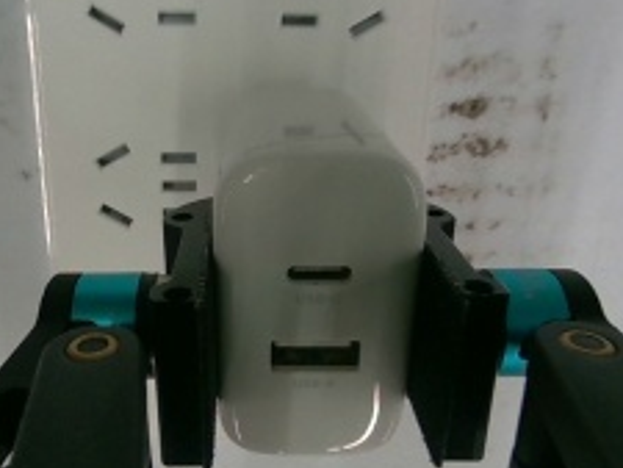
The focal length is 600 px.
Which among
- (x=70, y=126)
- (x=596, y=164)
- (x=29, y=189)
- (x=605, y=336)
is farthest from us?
(x=596, y=164)

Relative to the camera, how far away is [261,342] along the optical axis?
0.297 feet

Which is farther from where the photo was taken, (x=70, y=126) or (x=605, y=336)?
(x=70, y=126)

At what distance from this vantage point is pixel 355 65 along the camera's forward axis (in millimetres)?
130

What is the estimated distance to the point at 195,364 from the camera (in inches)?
3.12

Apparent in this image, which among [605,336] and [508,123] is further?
[508,123]

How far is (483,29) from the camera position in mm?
161

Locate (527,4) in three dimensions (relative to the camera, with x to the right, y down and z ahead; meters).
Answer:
(0.055, -0.059, 0.161)

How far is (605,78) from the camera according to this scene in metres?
0.17

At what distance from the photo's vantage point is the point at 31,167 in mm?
152

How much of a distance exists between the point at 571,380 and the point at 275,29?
88 mm

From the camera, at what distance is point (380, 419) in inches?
3.84

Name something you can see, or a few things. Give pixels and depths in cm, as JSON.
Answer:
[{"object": "white USB charger", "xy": [319, 303], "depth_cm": 9.0}, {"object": "power strip", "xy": [236, 40], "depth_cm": 12.3}]

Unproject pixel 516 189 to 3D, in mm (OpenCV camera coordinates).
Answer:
(58, -13, 180)

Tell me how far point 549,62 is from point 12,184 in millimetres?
148

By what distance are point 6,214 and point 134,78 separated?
63 mm

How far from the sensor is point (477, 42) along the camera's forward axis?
0.16 metres
